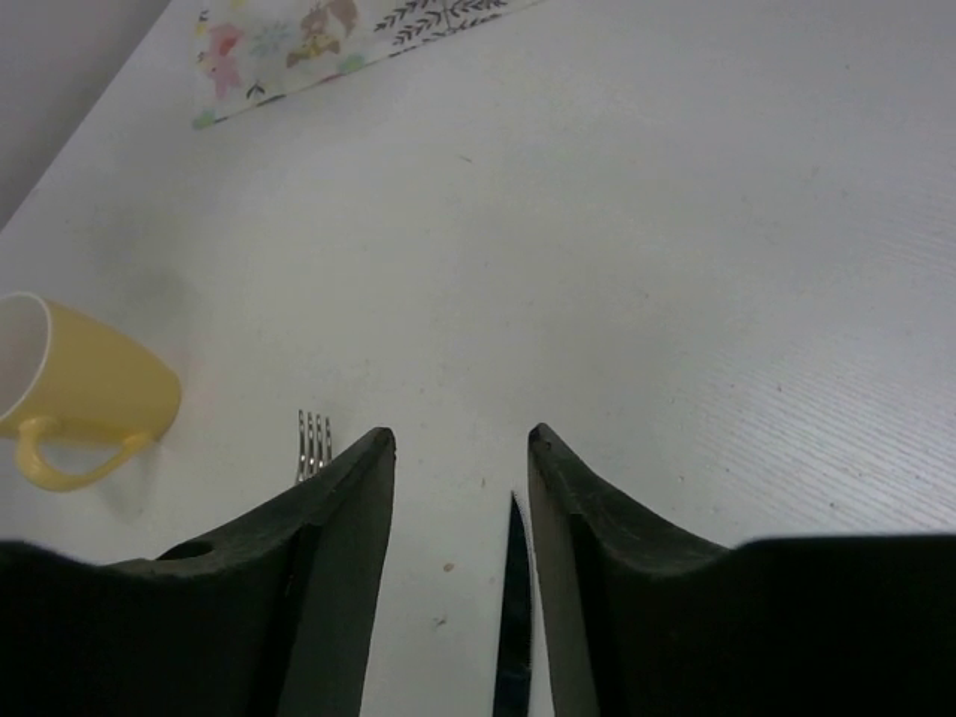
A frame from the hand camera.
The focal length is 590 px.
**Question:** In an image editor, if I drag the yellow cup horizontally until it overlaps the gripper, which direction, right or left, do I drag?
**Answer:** right

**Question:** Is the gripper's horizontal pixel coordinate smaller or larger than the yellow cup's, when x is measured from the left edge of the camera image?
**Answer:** larger

